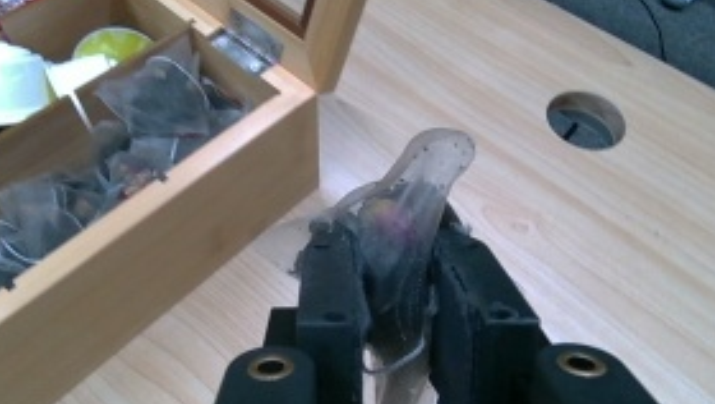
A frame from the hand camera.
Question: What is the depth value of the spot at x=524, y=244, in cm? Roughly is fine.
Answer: 31 centimetres

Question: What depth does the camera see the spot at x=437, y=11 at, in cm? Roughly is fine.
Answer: 41 centimetres

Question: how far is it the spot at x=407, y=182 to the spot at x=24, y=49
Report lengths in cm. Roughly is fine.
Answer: 25 centimetres

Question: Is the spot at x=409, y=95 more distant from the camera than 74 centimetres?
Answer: No

